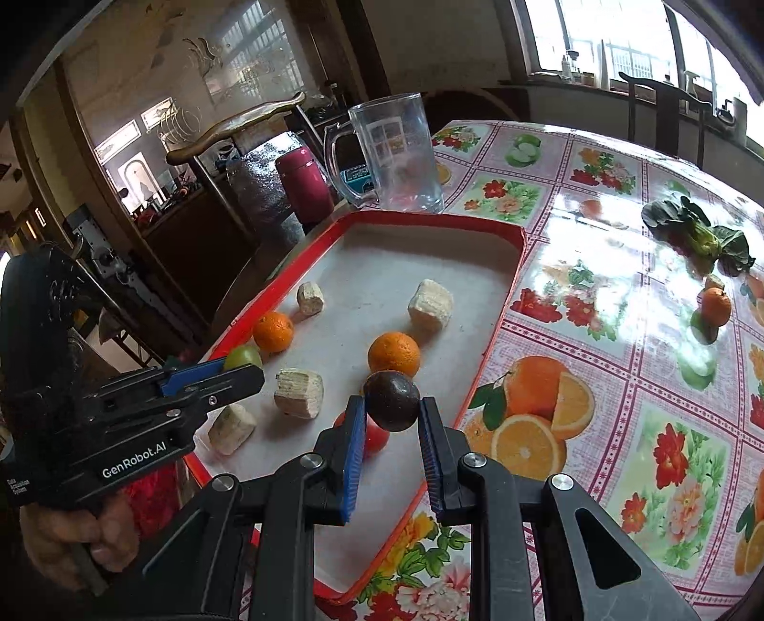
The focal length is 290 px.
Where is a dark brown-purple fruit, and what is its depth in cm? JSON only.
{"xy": [392, 401], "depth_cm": 12.1}
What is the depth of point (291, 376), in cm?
18.3
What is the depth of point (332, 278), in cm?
29.4
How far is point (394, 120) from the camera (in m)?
0.24
